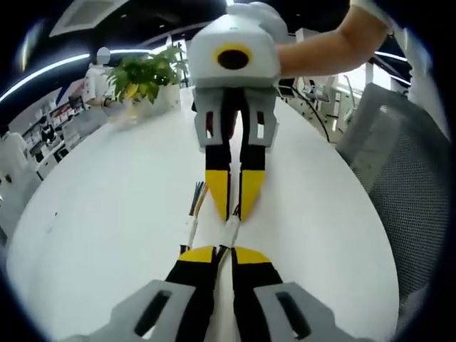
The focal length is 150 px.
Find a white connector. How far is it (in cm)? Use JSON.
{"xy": [231, 226], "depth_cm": 14.1}
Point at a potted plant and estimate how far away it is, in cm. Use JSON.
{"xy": [146, 82], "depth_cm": 42.0}
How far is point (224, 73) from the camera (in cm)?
9.9
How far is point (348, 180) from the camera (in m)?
0.176
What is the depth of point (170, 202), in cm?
18.0
